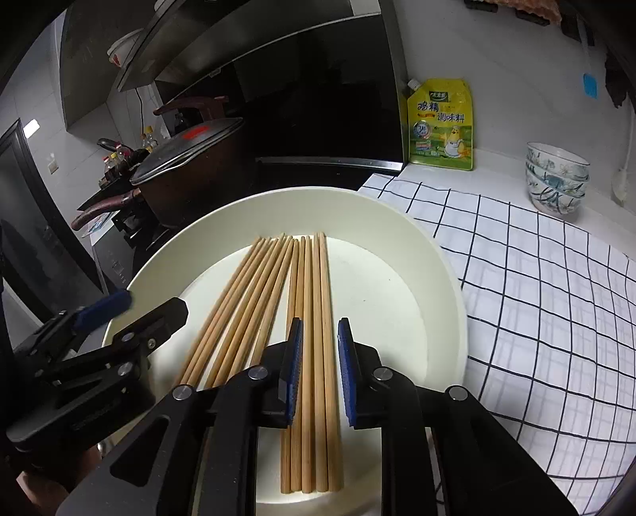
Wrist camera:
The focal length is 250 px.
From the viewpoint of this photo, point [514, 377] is 14.0 cm away.
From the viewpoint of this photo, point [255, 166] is 33.6 cm away.
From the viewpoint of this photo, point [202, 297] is 24.5 cm away.
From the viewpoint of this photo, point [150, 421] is 4.8 cm away.
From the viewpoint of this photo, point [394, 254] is 20.5 cm away.
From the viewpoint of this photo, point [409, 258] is 18.5 cm away.
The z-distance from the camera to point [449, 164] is 37.6 cm.
